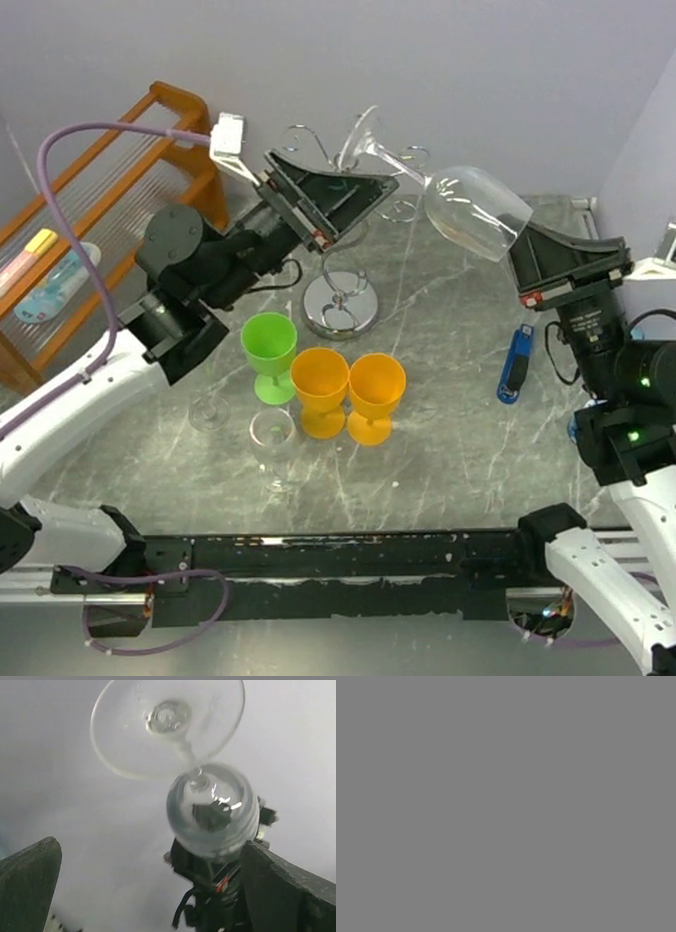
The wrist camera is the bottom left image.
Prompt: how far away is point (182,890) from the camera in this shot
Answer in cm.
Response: roughly 75.6 cm

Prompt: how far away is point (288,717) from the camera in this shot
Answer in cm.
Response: roughly 64.2 cm

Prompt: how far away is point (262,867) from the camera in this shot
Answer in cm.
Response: roughly 11.7 cm

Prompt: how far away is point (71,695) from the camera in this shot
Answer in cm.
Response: roughly 66.4 cm

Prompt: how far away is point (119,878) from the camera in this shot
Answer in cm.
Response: roughly 76.3 cm

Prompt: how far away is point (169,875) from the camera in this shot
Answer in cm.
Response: roughly 74.9 cm

